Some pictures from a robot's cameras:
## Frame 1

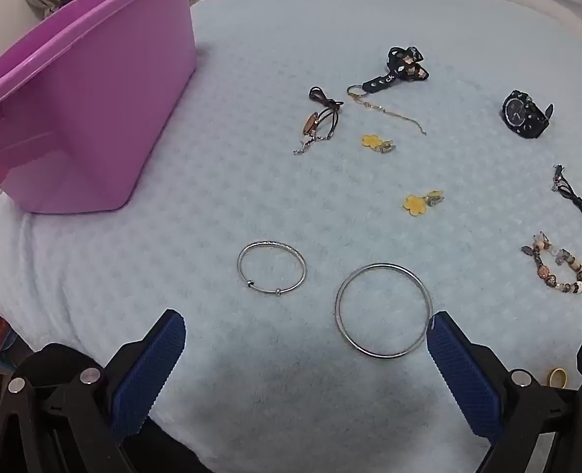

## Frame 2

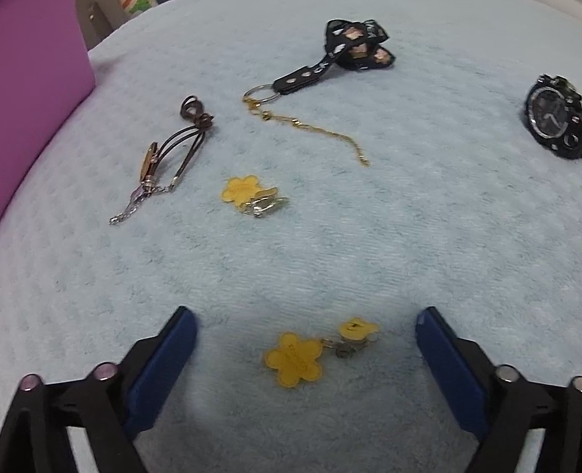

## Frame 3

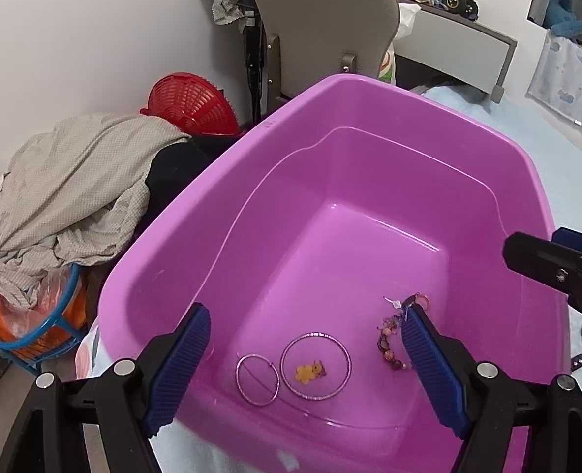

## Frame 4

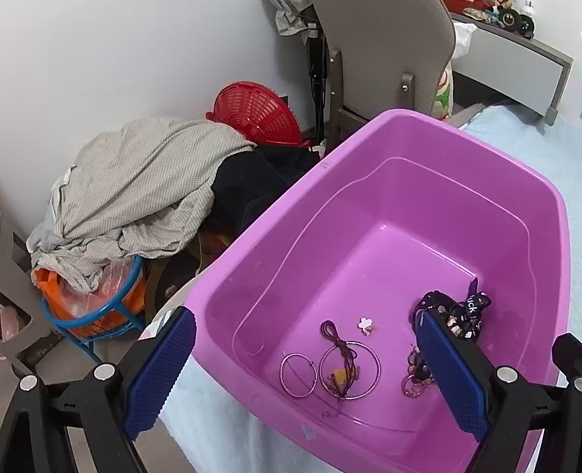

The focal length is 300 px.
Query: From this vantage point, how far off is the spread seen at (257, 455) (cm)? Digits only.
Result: 25.9
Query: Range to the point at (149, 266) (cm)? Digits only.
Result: 74.8
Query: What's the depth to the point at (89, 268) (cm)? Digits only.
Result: 65.2
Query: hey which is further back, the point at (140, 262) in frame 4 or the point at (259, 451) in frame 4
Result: point at (140, 262) in frame 4
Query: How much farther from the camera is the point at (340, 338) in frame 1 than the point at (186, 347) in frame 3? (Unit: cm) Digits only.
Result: 10.7
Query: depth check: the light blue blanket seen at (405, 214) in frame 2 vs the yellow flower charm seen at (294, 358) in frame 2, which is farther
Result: light blue blanket
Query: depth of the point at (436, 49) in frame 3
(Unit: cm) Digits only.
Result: 72.8
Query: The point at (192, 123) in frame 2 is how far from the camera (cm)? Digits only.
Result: 19.3
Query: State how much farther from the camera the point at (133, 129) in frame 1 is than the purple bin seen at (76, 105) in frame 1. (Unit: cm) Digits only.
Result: 9.1
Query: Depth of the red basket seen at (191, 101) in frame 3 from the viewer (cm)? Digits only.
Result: 82.0
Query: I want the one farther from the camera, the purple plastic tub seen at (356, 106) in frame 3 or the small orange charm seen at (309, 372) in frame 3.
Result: purple plastic tub
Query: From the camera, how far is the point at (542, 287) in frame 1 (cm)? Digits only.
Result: 19.5
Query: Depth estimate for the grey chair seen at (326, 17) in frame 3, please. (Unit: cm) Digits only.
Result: 59.5
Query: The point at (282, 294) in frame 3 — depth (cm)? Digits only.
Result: 33.5
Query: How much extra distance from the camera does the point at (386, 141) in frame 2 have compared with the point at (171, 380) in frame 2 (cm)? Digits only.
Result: 7.4
